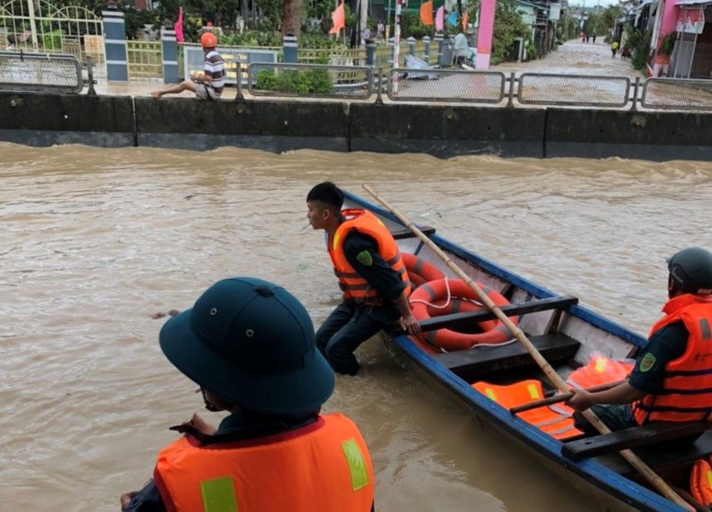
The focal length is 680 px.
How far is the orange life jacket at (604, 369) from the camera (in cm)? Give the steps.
Edges: (567, 378), (634, 364)
Real size ≈ 40.0 cm
Apparent size = sqrt((634 - 567)^2 + (378 - 364)^2) = 68 px
Distance from the camera = focal length * real size / apparent size = 680 * 40.0 / 68 = 400.0 cm
